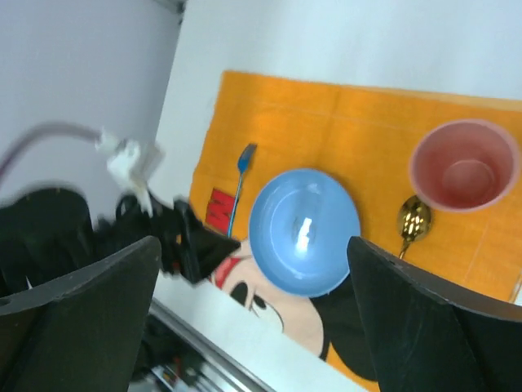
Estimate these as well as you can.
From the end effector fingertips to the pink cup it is 14.3 inches.
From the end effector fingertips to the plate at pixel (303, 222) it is 15.0 inches.
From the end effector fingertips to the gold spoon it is 12.9 inches.
